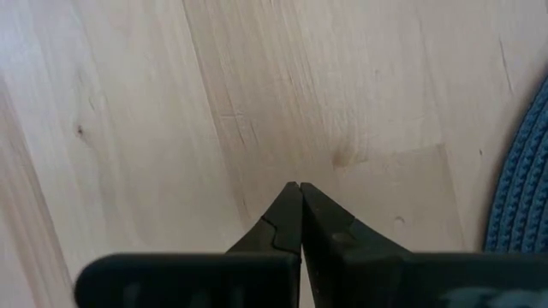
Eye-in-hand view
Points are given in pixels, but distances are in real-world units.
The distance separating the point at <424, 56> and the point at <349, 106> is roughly 36mm.
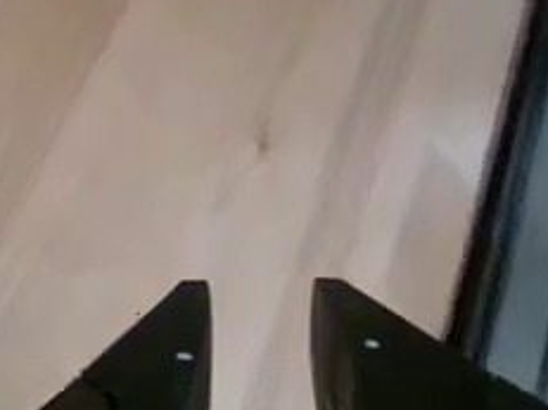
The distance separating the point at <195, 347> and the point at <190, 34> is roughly 162mm.
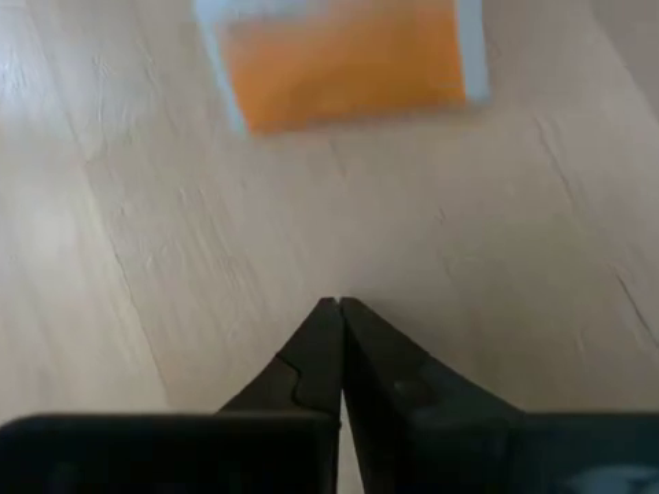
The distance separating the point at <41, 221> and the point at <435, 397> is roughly 155mm.
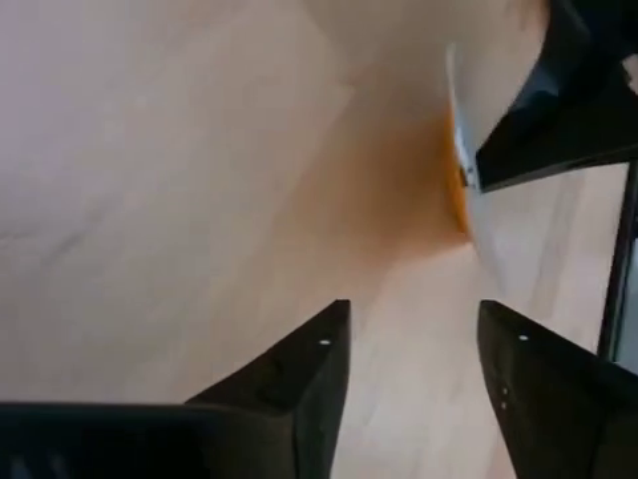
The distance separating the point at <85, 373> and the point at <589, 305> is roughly 283mm.
